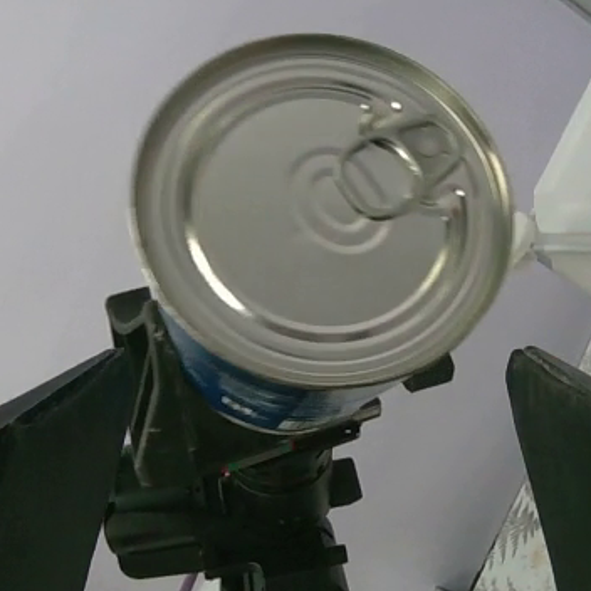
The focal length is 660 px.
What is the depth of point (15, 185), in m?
0.653
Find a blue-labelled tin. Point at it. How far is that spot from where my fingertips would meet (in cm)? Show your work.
Where the fingertips would meet: at (321, 365), depth ≈ 14.9 cm
Blue-labelled tin: at (324, 212), depth ≈ 14.2 cm
Ahead = object depth - fingertip depth = 14.2 - 14.9 = -0.7 cm
Right of the fingertips ≈ 0.1 cm
Down from the fingertips ≈ -3.4 cm
Straight-line distance = √(ahead² + right² + down²) = √((-0.7)² + 0.1² + (-3.4)²) = 3.5 cm
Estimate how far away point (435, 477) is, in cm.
78.7
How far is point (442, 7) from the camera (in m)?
0.765
